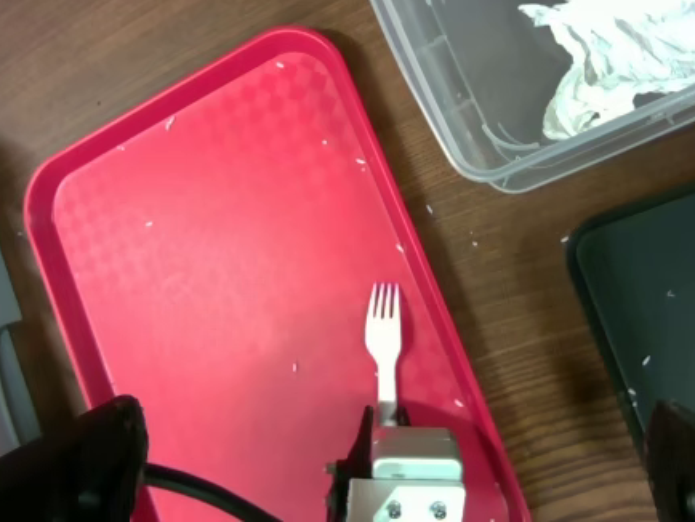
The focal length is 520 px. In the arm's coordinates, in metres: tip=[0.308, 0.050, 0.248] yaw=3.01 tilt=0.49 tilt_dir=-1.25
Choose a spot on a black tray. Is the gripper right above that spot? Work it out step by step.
Black tray: at (666, 256)
Going straight down, the gripper lands at: (484, 286)
Offset right in the image ≈ 0.112 m
Offset up in the image ≈ 0.022 m
Image right, in the arm's axes = (cos(yaw), sin(yaw)) = (cos(3.01), sin(3.01)) = (-0.991, 0.131)
Image up, in the arm's axes = (-sin(yaw), cos(yaw)) = (-0.131, -0.991)
Move = offset right × image right + offset up × image up = 0.112 × (-0.991, 0.131) + 0.022 × (-0.131, -0.991) = (-0.114, -0.007) m
Target = tip + move = (0.308, 0.050) + (-0.114, -0.007) = (0.194, 0.043) m
Distance to move = √((-0.114)² + (-0.007)²) = 0.114 m
Lined up (within 0.02 m)? 0.114 ≥ 0.02, so no
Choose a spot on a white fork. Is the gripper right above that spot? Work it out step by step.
White fork: at (386, 300)
Going straight down, the gripper lands at: (484, 286)
Offset right in the image ≈ -0.065 m
Offset up in the image ≈ -0.010 m
Image right, in the arm's axes = (cos(yaw), sin(yaw)) = (cos(3.01), sin(3.01)) = (-0.991, 0.131)
Image up, in the arm's axes = (-sin(yaw), cos(yaw)) = (-0.131, -0.991)
Move = offset right × image right + offset up × image up = -0.065 × (-0.991, 0.131) + (-0.010) × (-0.131, -0.991) = (0.066, 0.001) m
Target = tip + move = (0.308, 0.050) + (0.066, 0.001) = (0.374, 0.051) m
Distance to move = √(0.066² + 0.001²) = 0.066 m
Lined up (within 0.02 m)? 0.066 ≥ 0.02, so no
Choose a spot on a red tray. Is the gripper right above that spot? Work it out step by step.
Red tray: at (218, 220)
Going straight down, the gripper lands at: (484, 286)
Offset right in the image ≈ -0.199 m
Offset up in the image ≈ 0.045 m
Image right, in the arm's axes = (cos(yaw), sin(yaw)) = (cos(3.01), sin(3.01)) = (-0.991, 0.131)
Image up, in the arm's axes = (-sin(yaw), cos(yaw)) = (-0.131, -0.991)
Move = offset right × image right + offset up × image up = -0.199 × (-0.991, 0.131) + 0.045 × (-0.131, -0.991) = (0.191, -0.071) m
Target = tip + move = (0.308, 0.050) + (0.191, -0.071) = (0.499, -0.021) m
Distance to move = √(0.191² + (-0.071)²) = 0.204 m
Lined up (within 0.02 m)? 0.204 ≥ 0.02, so no
